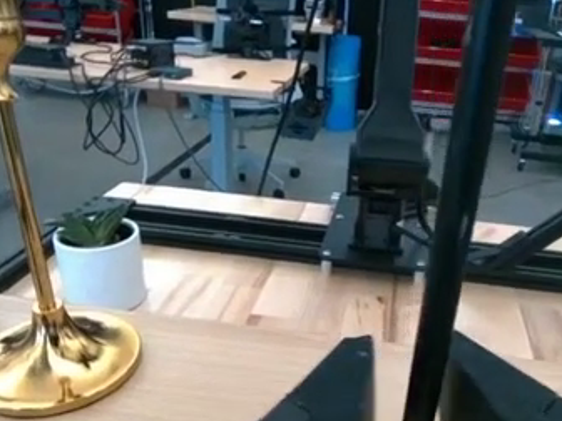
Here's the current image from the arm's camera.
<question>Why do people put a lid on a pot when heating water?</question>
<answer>A lid keeps the heat in, so the water boils sooner.</answer>
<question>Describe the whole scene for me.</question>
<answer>A gold stand with a round base and a green plant in a white pot are on the left side of a light wooden table, with dark gripper fingers at the bottom edge. Black equipment is mounted on a rail along the back of the table. Beyond it are another desk with tangled cables, a blue cylinder and red storage bins on shelves.</answer>
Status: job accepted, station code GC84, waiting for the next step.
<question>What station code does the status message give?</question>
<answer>The code is GC84.</answer>
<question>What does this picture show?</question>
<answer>It shows a wooden tabletop with a shiny gold stand and a small potted plant on it, with black robot equipment and a cluttered workspace behind.</answer>
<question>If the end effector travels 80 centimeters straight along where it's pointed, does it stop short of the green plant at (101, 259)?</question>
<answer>Nope</answer>
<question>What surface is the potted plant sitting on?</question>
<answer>It is sitting on a light wooden tabletop.</answer>
